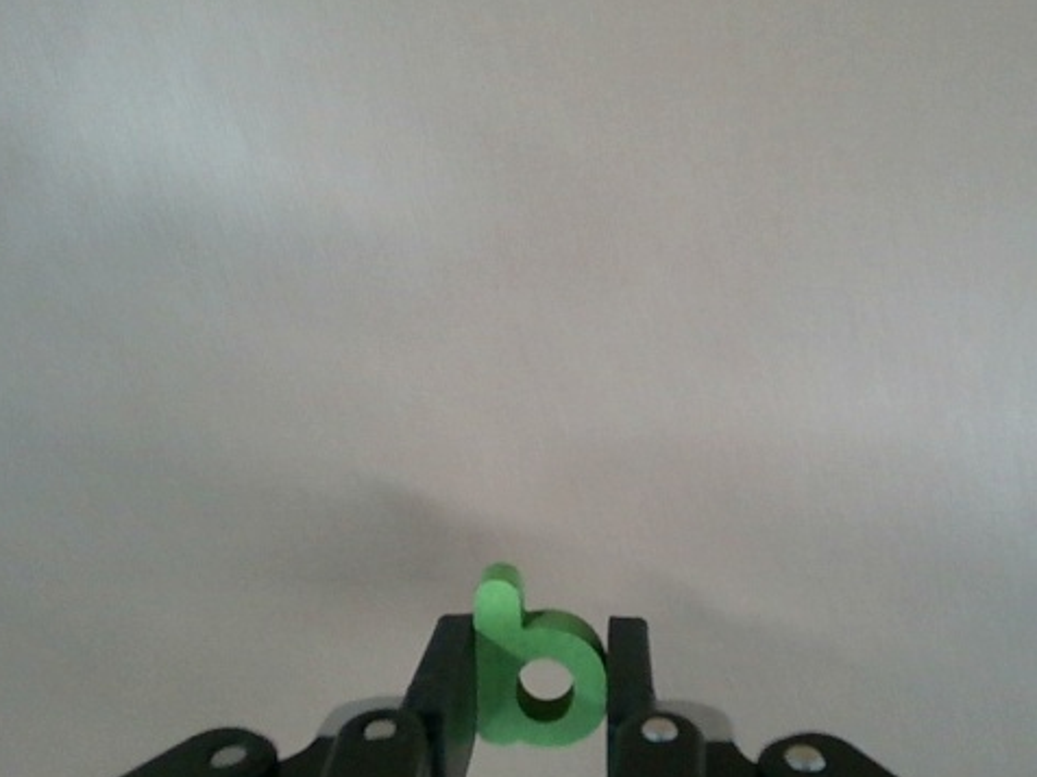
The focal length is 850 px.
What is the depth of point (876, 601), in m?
0.217
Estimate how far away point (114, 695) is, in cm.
21.7
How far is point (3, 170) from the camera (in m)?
0.209
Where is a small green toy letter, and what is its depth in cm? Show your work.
Pixel: (515, 636)
Opposite edges: (478, 655), (604, 655)
Size in the image = 604 − 478 = 126 px
Actual size ≈ 2.3 cm
Distance = focal length × actual size ÷ size in the image = 850 × 2.3 ÷ 126 = 15.5 cm
